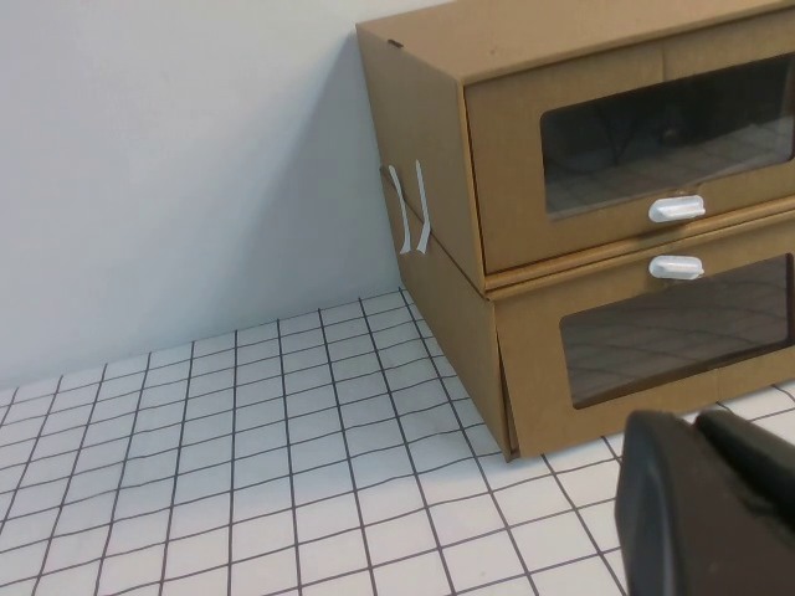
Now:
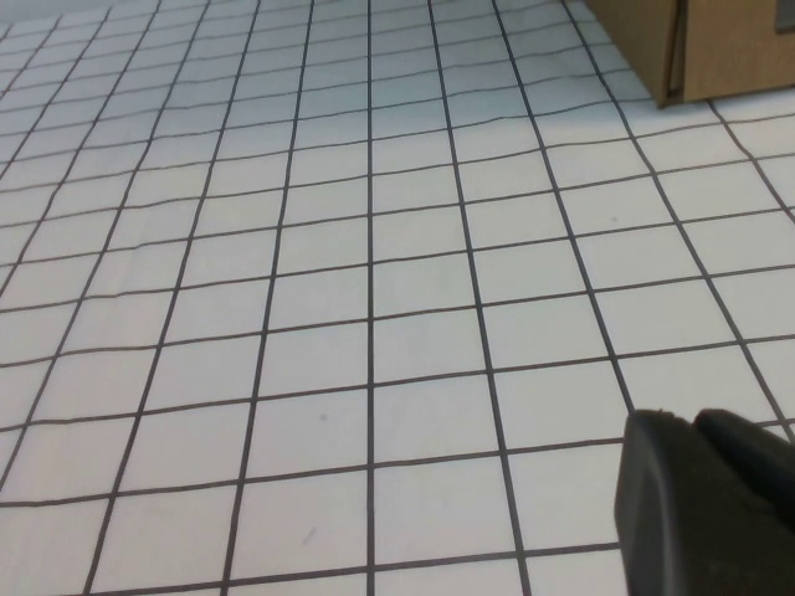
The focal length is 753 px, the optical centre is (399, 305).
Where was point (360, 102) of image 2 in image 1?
[283, 468]
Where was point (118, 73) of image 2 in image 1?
[76, 451]
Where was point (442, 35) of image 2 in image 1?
[342, 394]
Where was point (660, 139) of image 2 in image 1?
[510, 492]
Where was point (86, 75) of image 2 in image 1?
[47, 454]
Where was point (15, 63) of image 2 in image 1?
out of view
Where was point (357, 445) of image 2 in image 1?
out of view
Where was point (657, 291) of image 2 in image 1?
out of view
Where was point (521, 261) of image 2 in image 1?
out of view
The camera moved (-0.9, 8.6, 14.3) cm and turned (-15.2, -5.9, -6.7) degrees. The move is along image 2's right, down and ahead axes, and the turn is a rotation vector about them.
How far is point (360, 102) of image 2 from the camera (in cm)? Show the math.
In image 1: (283, 468)
Lens distortion: small
Without the rotation = (283, 468) rotated by (15.2, 5.9, 6.7) degrees = (357, 256)
Parallax in y = 256 - 102 = 154 px
Pixels from centre = 256 - 305 = -49 px
Depth = (focal length × move down - pixels from centre × move ahead) / parallax = (753 × 8.6 - (-49) × 14.3) / 154 = (6475.8 - (-700.7)) / 154 = 7176.5 / 154 = 46.6 cm
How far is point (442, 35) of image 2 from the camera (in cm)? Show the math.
In image 1: (342, 394)
Lens distortion: small
Without the rotation = (342, 394) rotated by (15.2, 5.9, 6.7) degrees = (422, 191)
Parallax in y = 191 - 35 = 156 px
Pixels from centre = 191 - 305 = -114 px
Depth = (focal length × move down - pixels from centre × move ahead) / parallax = (753 × 8.6 - (-114) × 14.3) / 156 = (6475.8 - (-1630.2)) / 156 = 8106 / 156 = 52.0 cm
